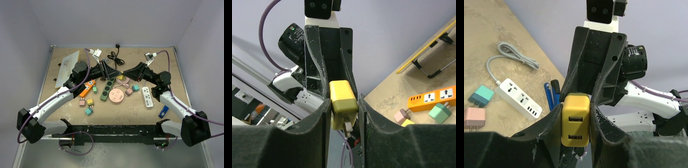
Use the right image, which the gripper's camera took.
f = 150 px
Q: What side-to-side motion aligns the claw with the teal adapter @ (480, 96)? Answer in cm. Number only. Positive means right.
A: -26.1
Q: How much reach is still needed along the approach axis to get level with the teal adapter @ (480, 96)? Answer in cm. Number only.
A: 14.2
